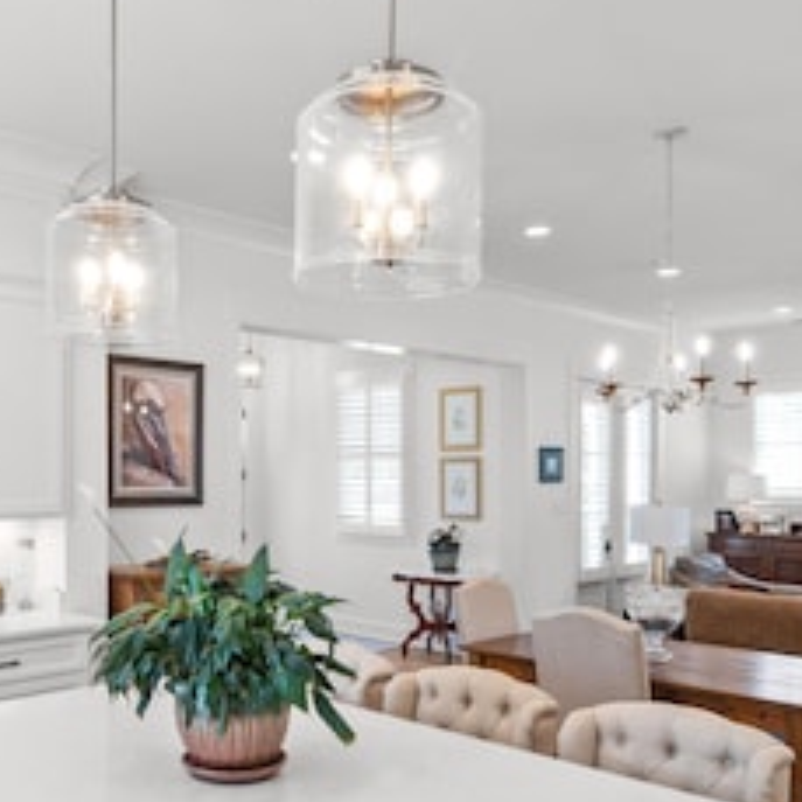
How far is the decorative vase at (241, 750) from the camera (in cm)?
181.2
